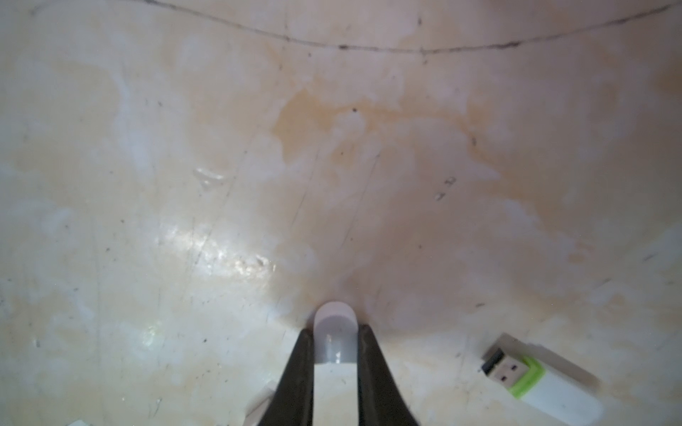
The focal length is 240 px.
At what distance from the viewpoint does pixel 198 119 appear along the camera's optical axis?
0.237ft

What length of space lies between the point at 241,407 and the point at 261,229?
82 mm

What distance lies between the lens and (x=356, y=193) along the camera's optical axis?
0.079 meters

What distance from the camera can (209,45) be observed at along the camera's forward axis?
0.067 meters

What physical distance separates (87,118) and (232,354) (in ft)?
0.303

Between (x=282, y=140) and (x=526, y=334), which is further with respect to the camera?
(x=526, y=334)

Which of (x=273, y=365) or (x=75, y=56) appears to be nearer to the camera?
(x=75, y=56)

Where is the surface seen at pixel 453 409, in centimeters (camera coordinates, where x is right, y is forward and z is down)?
(5.4, 10.7, 8.6)

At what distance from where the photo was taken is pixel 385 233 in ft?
0.272

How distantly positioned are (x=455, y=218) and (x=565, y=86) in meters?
0.046

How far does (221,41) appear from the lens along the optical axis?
66mm

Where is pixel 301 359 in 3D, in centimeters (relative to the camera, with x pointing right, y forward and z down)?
(-1.0, 7.9, 4.8)

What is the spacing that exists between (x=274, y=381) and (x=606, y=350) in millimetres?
138

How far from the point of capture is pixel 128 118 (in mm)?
72

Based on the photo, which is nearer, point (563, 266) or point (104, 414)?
point (563, 266)

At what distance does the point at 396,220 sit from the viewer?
81 mm

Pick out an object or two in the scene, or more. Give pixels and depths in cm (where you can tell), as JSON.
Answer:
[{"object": "white usb drive", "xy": [335, 383], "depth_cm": 10.2}, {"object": "green band", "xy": [531, 380]}]

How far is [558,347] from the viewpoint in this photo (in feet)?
0.319
